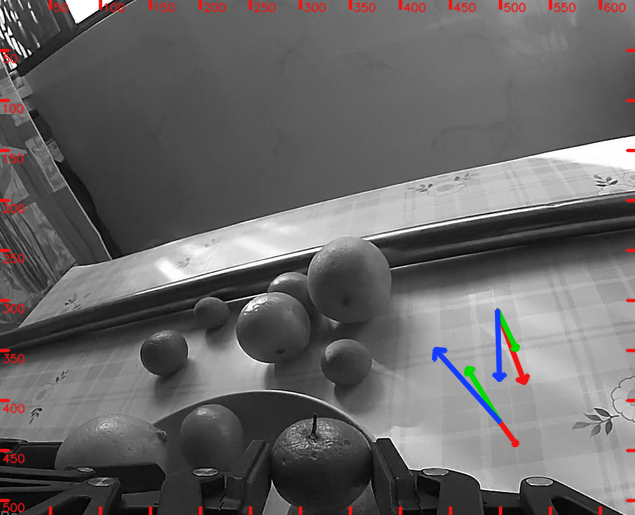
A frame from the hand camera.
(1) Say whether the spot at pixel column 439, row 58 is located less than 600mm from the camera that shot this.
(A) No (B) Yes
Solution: A
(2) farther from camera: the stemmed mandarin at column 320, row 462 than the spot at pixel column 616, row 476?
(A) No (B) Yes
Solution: A
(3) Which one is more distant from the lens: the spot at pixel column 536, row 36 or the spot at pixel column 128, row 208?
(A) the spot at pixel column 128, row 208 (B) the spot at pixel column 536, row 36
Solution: A
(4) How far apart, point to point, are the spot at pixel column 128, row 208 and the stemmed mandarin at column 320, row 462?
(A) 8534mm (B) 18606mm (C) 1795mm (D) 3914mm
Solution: C
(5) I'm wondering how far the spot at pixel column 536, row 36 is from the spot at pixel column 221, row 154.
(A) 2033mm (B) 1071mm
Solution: B
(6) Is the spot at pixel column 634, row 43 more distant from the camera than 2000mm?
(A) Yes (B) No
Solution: B
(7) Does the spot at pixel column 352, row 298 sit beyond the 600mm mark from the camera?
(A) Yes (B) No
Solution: B
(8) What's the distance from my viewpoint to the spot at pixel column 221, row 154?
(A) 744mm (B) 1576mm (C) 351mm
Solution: B
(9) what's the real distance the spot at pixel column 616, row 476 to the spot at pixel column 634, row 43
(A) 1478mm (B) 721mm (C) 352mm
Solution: A
